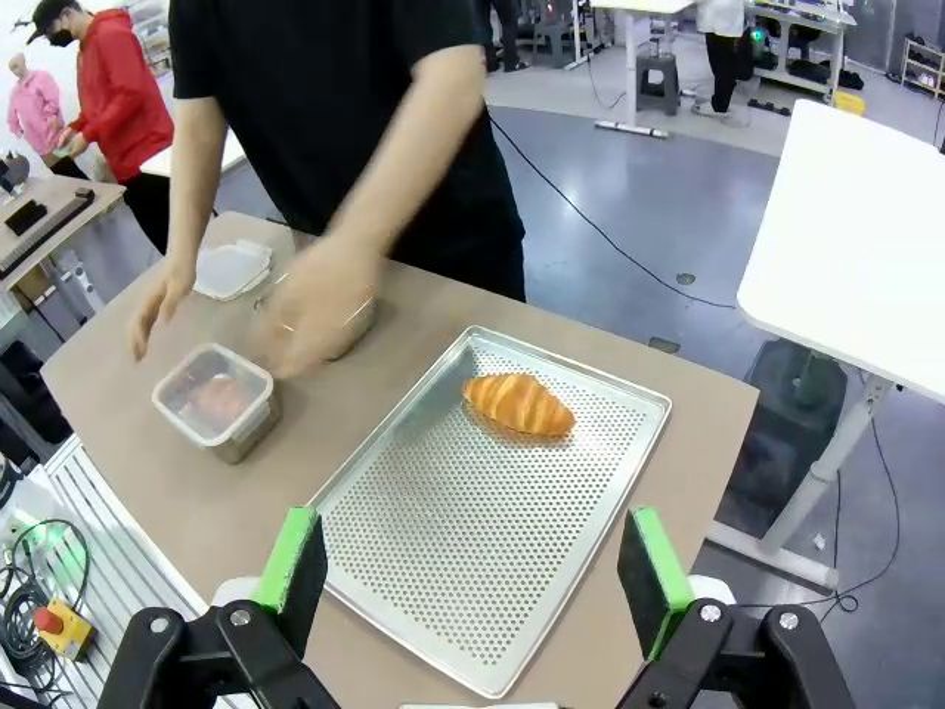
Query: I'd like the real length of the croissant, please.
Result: 137 mm
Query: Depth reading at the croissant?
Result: 620 mm
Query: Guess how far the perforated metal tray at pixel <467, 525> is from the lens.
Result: 568 mm
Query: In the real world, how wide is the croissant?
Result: 65 mm
